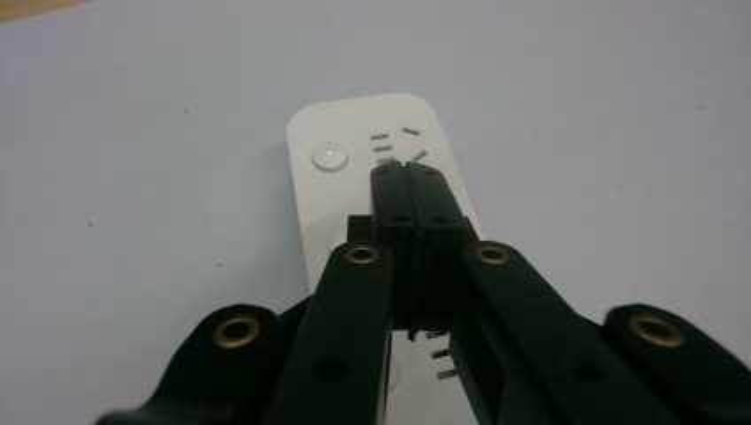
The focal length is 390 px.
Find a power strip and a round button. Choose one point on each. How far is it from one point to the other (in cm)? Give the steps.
Power strip: pixel (351, 135), depth ≈ 16.5 cm
Round button: pixel (330, 153), depth ≈ 15.8 cm
Difference in the image plane ≈ 1.2 cm
Depth difference = 16.5 - 15.8 = 0.7 cm
Distance = √(difference in the image plane² + depth difference²) = √(1.2² + 0.7²) = 1.4 cm
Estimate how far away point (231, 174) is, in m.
0.19
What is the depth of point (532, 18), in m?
0.27
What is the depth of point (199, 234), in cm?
17.4
